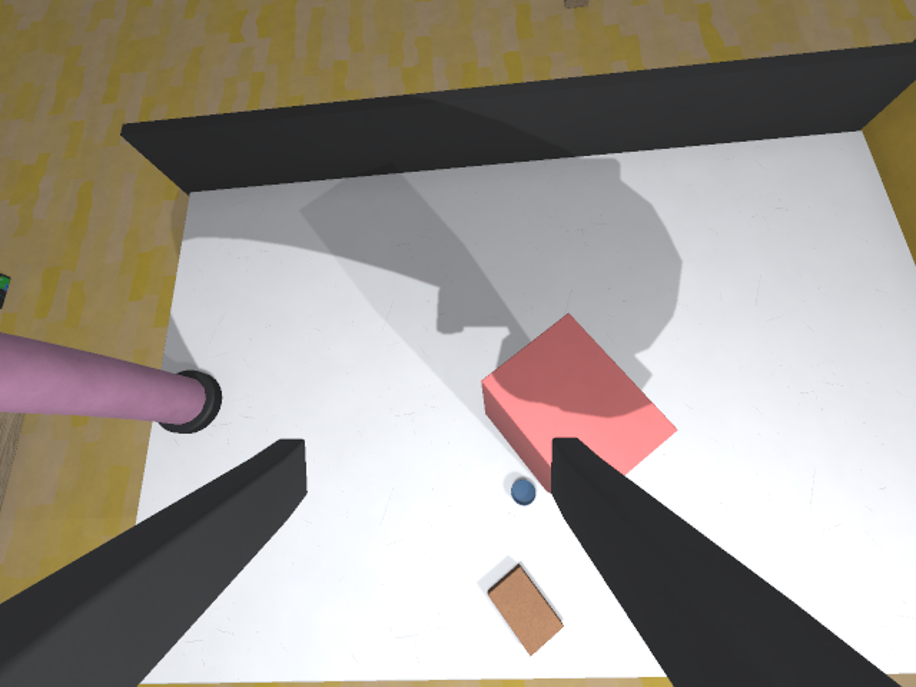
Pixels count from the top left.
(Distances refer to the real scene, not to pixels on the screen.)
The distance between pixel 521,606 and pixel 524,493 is 12.4 cm.
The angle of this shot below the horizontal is 73 deg.
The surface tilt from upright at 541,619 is 90 deg.
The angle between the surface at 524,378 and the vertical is 90 deg.
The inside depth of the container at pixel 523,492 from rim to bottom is 1.1 cm.
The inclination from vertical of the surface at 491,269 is 90 deg.
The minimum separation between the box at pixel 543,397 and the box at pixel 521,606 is 9.2 cm.
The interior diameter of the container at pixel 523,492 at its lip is 2.9 cm.
